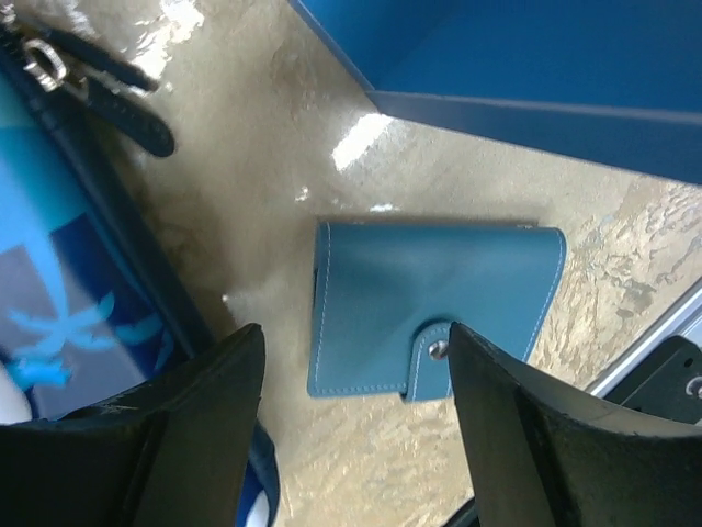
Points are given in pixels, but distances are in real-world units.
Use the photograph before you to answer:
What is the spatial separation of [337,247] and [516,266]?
0.240 ft

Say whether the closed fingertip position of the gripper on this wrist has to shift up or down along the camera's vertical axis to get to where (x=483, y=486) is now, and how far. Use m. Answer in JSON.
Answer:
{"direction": "down", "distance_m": 0.034}

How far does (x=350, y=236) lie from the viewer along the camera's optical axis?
15.2 centimetres

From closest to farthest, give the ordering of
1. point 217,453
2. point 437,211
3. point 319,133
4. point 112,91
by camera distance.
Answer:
point 217,453, point 112,91, point 319,133, point 437,211

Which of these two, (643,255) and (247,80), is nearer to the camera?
(247,80)

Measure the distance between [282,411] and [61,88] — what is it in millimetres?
145

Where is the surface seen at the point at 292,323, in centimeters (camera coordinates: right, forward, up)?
(-2.8, 17.7, -2.2)

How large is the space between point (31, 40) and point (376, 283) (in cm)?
11.8

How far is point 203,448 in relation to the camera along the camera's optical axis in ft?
0.284

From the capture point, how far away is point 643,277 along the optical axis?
22.4 cm

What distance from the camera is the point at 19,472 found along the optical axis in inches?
1.77

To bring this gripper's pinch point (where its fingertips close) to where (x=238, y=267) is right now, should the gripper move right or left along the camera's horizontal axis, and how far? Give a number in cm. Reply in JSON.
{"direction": "left", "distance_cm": 4.4}

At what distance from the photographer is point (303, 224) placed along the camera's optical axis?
16.1 cm

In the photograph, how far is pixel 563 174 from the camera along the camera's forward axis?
7.22 inches

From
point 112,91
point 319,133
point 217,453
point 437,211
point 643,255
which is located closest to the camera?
point 217,453

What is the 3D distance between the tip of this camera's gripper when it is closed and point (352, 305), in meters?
0.014

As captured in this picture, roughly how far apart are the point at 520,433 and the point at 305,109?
0.117m

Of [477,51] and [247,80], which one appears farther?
[247,80]

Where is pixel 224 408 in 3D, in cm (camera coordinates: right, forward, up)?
(-3.1, 10.0, -3.2)

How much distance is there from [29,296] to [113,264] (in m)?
0.020

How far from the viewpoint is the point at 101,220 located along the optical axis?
0.372 ft

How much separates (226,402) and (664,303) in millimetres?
242

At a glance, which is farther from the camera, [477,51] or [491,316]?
[491,316]

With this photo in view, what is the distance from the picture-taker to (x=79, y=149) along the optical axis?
0.109 metres

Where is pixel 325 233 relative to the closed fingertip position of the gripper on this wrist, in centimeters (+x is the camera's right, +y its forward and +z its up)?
(-1.1, 0.3, 3.1)

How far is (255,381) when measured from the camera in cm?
12.8

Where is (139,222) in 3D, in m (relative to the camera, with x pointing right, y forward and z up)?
(-0.067, 0.131, 0.015)
